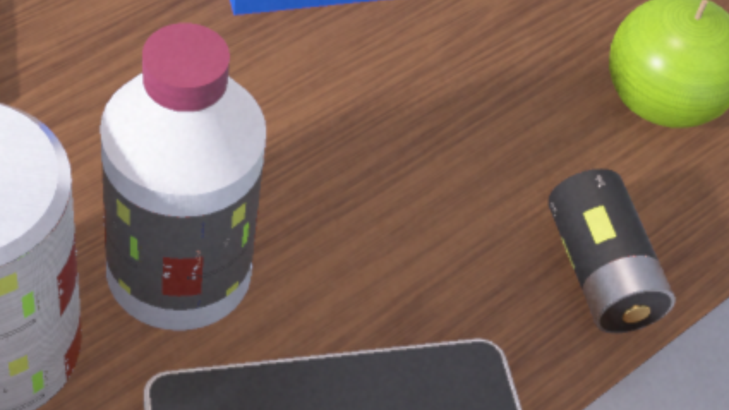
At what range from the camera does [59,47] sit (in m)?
0.634

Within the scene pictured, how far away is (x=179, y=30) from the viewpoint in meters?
0.472

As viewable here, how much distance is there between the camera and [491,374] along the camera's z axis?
549 millimetres

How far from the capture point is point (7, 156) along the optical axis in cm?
45.6

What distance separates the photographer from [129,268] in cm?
52.6

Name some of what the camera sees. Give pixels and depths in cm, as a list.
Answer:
- battery (609, 251): 56.3 cm
- bottle (180, 182): 47.8 cm

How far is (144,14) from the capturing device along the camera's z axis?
0.653m

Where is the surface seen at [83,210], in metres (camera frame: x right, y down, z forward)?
(-0.120, 0.002, 0.581)

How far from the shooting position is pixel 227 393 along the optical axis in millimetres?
529

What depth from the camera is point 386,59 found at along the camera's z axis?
2.146 feet
